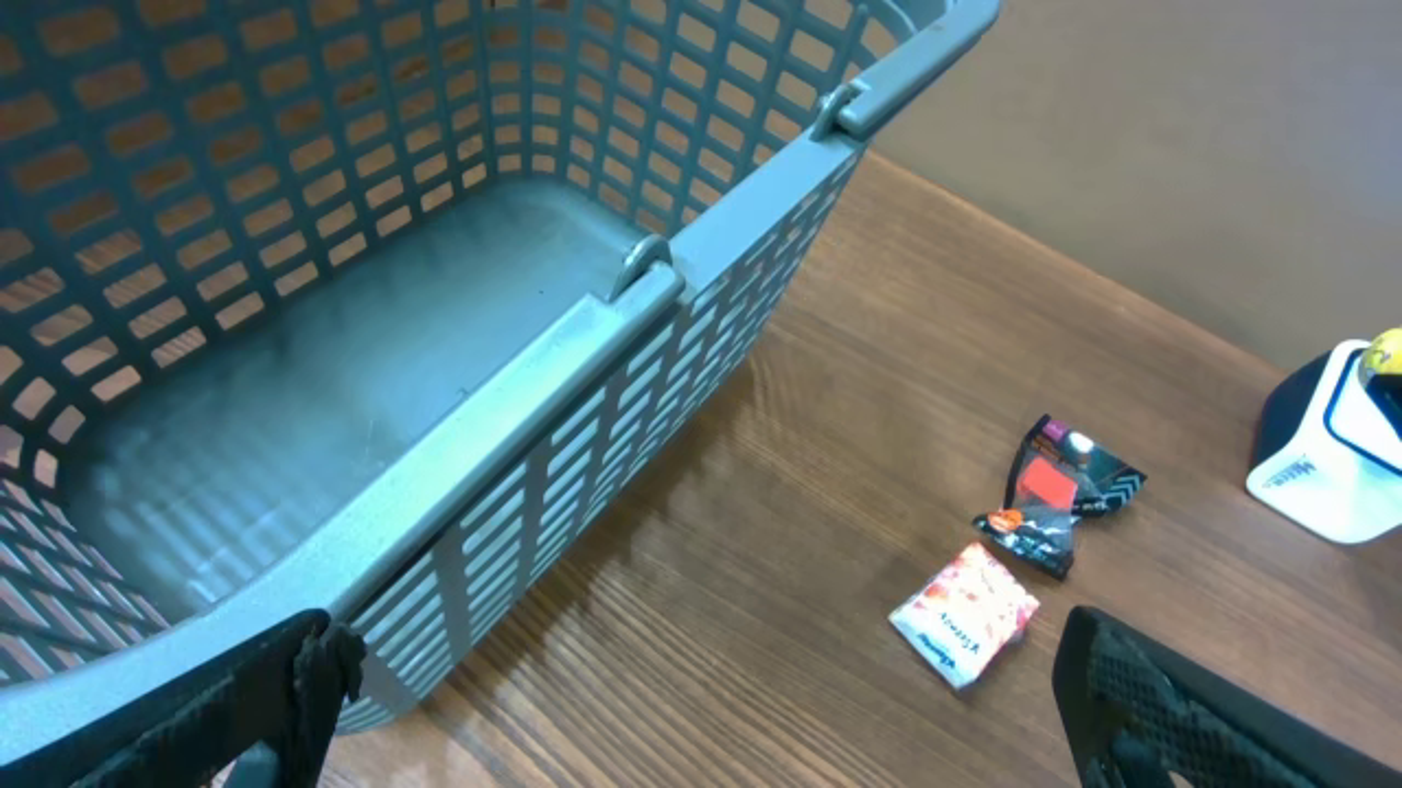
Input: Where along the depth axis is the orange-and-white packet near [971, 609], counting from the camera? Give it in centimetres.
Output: Its depth is about 40 centimetres.
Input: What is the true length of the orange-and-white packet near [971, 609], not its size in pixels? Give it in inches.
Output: close to 3 inches
